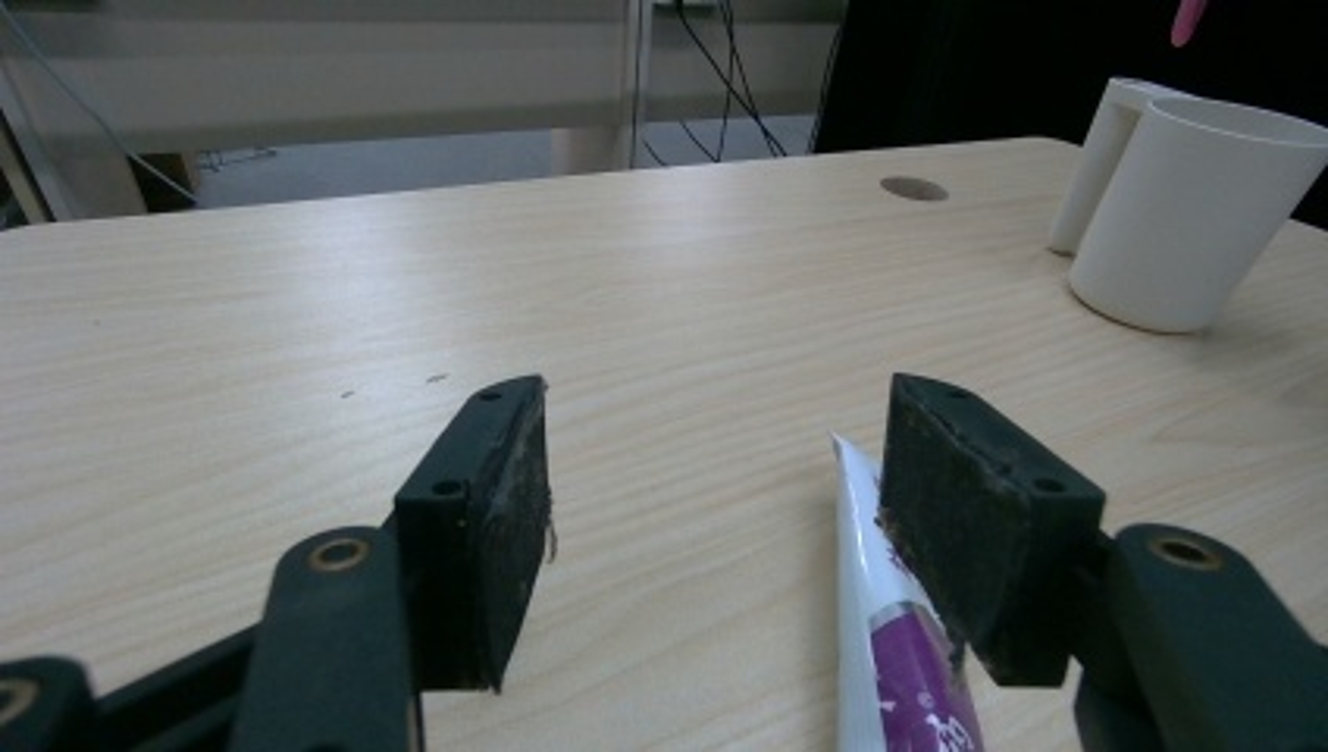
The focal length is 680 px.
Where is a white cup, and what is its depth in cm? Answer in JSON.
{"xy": [1201, 167], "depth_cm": 29.5}
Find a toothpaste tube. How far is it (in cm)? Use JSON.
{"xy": [906, 703], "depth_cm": 14.2}
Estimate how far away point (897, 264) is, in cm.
38.4
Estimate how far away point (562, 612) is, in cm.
18.6
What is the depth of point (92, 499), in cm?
20.4
